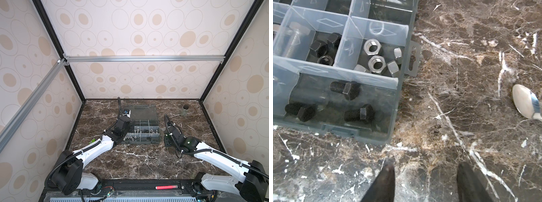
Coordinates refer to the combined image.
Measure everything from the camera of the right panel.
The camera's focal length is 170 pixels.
The forward offset of the spoon located at (527, 101) from the gripper's fingertips along the gripper's axis is 132 mm.
Centering the tool tip on the spoon located at (527, 101) calls for a sideways translation of 144 mm right.
